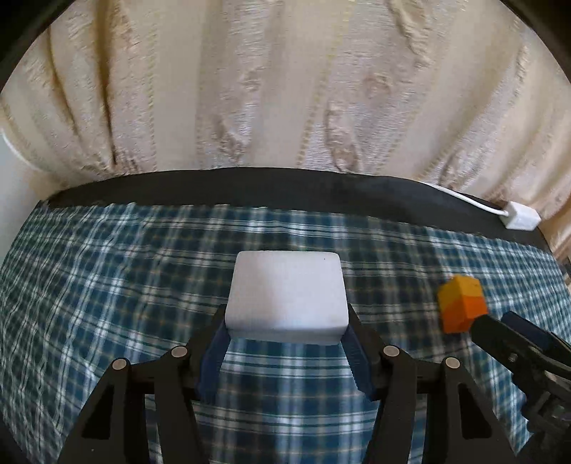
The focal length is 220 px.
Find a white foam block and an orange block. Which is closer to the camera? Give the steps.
White foam block: pixel (290, 297), depth ≈ 10.2 cm
Orange block: pixel (460, 297), depth ≈ 12.8 cm
Compare the depths: 10.2 < 12.8
Closer to the camera: white foam block
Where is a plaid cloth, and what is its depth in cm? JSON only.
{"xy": [129, 298], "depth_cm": 14.1}
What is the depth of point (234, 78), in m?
0.14
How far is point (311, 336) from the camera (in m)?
0.10
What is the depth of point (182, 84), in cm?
14.5
